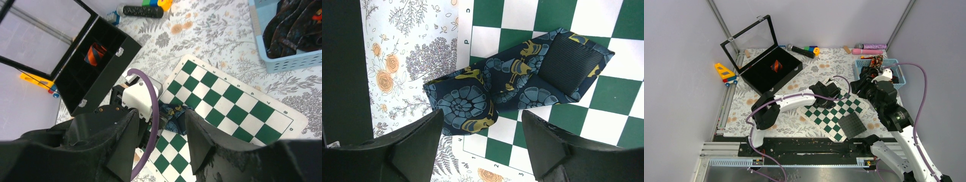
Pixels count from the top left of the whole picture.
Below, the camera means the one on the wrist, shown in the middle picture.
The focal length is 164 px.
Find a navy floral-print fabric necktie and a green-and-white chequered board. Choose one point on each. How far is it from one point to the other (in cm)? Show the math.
Navy floral-print fabric necktie: pixel (512, 80), depth ≈ 18.7 cm
Green-and-white chequered board: pixel (603, 98), depth ≈ 17.2 cm
Offset in the image plane ≈ 9.7 cm
Depth offset = 18.7 − 17.2 = 1.5 cm
Distance = √(offset in the image plane² + depth offset²) = √(9.7² + 1.5²) = 9.8 cm
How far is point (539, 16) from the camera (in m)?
0.174
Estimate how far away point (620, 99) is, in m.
0.167
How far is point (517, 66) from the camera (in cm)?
18.0
